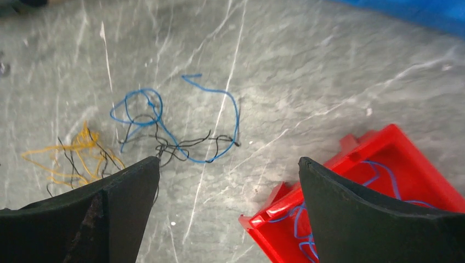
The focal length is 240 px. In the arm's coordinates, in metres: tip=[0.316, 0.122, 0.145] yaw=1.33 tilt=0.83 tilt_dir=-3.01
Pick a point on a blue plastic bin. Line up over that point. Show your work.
Blue plastic bin: at (438, 13)
Spot straight below the gripper: (276, 134)
Gap right in the picture ≈ 0.129 m
Gap up in the picture ≈ 0.100 m
Picture right, in the arm's axes = (cos(yaw), sin(yaw)) = (cos(1.33), sin(1.33)) = (0.238, 0.971)
Picture up, in the arm's axes = (-sin(yaw), cos(yaw)) = (-0.971, 0.238)
Move = gap right · picture right + gap up · picture up = 0.129 · (0.238, 0.971) + 0.100 · (-0.971, 0.238) = (-0.066, 0.149) m
Goal = tip + move = (0.316, 0.122) + (-0.066, 0.149) = (0.250, 0.271) m
Distance to move = √((-0.066)² + 0.149²) = 0.163 m
Lined up before the move (within 0.02 m)? 0.163 ≥ 0.02, so no
